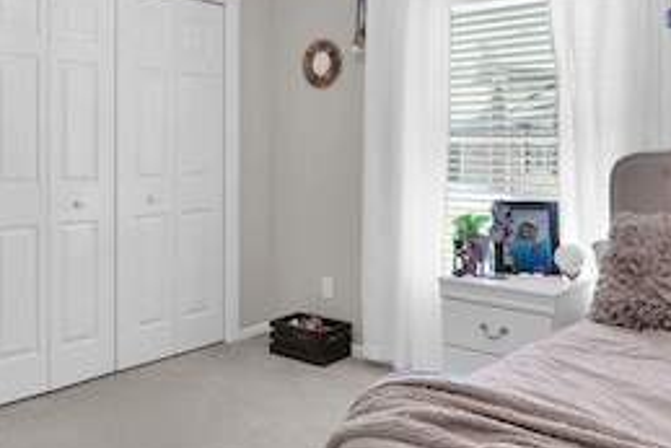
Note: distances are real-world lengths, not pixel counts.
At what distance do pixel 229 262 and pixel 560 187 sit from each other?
2.04 m

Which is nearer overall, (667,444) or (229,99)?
(667,444)

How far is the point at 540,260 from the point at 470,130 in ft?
2.67

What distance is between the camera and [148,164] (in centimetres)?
395

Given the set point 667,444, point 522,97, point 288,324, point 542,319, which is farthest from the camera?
point 288,324

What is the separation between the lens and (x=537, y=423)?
147 cm

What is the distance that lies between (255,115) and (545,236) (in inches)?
79.7

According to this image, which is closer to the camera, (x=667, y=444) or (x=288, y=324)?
(x=667, y=444)

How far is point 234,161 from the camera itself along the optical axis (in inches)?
174

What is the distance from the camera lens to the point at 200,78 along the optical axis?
420cm

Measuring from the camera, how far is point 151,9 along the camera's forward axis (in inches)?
152

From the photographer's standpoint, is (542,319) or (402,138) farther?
(402,138)

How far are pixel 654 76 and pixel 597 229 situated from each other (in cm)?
69

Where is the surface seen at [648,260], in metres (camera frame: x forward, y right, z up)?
(2.59, 1.05, -0.11)

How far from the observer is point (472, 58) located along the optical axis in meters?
3.73

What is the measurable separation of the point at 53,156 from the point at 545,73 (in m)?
2.41

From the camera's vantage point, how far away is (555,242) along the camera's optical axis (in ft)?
11.0

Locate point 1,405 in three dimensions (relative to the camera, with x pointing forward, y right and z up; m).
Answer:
(3.37, -1.55, -0.82)

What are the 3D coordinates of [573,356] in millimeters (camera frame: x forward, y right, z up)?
(2166, 662, -359)

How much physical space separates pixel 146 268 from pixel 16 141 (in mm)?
1037

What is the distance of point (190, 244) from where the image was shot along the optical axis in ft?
14.0

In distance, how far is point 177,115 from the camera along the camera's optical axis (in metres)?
4.10

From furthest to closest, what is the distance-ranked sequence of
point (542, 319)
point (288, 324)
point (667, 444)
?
point (288, 324) → point (542, 319) → point (667, 444)
